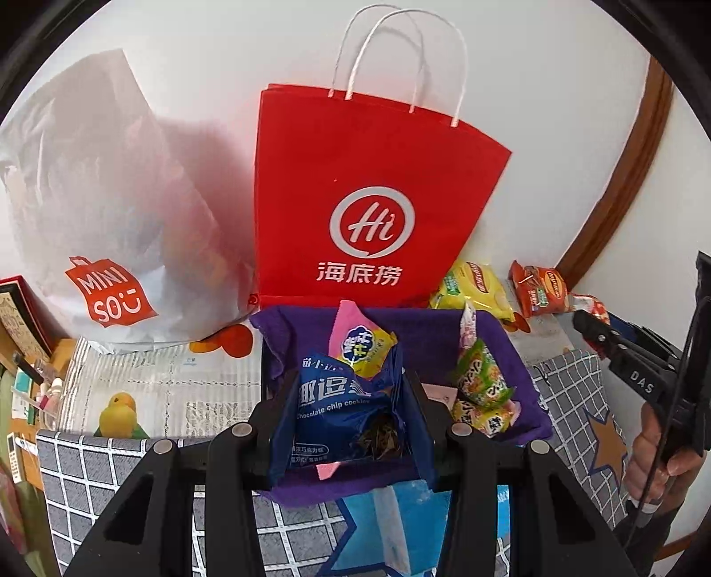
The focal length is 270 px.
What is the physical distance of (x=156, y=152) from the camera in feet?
0.492

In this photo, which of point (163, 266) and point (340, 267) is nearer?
point (163, 266)

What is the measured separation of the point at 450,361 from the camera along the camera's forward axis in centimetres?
34.3

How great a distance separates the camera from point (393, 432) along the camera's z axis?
0.102 metres

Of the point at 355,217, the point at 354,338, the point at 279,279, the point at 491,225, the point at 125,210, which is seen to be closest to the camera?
the point at 125,210

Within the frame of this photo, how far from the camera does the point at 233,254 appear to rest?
0.952 feet

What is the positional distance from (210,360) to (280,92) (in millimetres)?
279

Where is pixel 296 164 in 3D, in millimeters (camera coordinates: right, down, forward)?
(-43, -115, 195)

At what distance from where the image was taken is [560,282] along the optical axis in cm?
49.4

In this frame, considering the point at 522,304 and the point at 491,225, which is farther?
the point at 522,304

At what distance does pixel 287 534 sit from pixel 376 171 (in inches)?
12.92

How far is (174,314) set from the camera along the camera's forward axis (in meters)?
0.234

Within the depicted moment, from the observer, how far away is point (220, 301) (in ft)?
0.915

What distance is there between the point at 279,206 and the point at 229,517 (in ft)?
0.748

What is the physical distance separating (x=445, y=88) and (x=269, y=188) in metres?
0.244

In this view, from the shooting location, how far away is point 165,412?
0.225m

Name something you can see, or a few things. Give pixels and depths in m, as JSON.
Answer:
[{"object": "purple-lined basket", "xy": [445, 324], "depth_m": 0.366}, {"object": "blue cookie packet", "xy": [338, 409], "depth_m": 0.096}]

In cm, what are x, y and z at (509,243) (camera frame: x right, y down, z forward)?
(31.4, -12.7, 46.1)
